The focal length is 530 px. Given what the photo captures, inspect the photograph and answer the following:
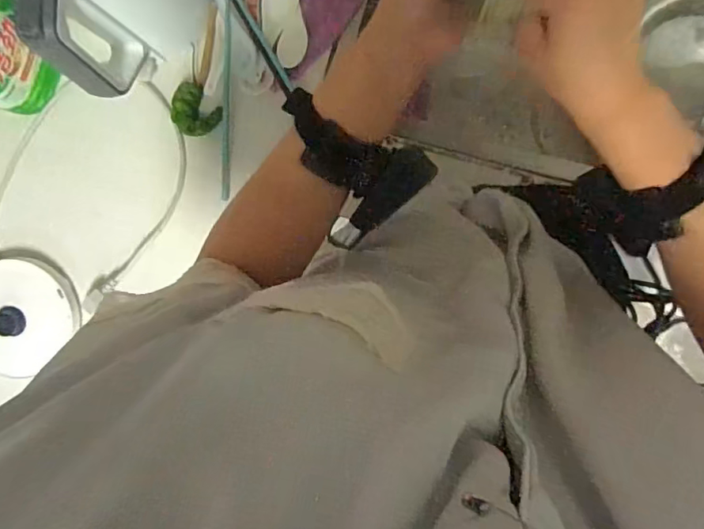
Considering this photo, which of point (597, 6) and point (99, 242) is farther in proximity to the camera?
point (99, 242)

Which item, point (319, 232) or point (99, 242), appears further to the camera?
point (99, 242)

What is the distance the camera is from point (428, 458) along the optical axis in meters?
0.202

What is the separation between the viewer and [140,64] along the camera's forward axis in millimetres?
553

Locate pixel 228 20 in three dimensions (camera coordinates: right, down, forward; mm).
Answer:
(-142, -280, 576)

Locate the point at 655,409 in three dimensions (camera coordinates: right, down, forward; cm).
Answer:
(14.5, 6.8, 26.4)

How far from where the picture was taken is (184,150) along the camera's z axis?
0.620 meters

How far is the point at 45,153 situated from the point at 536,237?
0.602 meters

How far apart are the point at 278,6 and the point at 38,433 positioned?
0.535 meters

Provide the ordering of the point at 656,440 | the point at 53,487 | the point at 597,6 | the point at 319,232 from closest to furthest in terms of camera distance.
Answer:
1. the point at 53,487
2. the point at 656,440
3. the point at 597,6
4. the point at 319,232

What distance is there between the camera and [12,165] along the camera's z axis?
0.653 m

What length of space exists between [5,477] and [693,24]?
38.13 inches

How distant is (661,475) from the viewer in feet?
0.762

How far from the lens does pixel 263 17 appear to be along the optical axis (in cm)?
58.4

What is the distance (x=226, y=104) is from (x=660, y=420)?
0.519 m

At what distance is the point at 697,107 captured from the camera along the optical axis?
81.2cm

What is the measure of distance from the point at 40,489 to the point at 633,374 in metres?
0.275

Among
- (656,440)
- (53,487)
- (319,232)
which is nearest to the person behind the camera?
(53,487)

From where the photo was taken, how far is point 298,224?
366 millimetres

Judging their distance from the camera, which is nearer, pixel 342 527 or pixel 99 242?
pixel 342 527

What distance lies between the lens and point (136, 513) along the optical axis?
0.546 feet

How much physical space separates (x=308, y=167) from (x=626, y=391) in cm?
22.9

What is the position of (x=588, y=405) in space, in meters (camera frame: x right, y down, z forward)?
(0.115, 0.067, 0.267)
